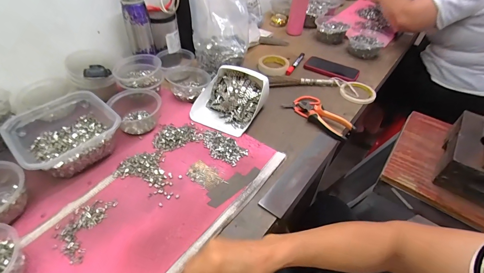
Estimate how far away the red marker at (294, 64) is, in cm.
84.1
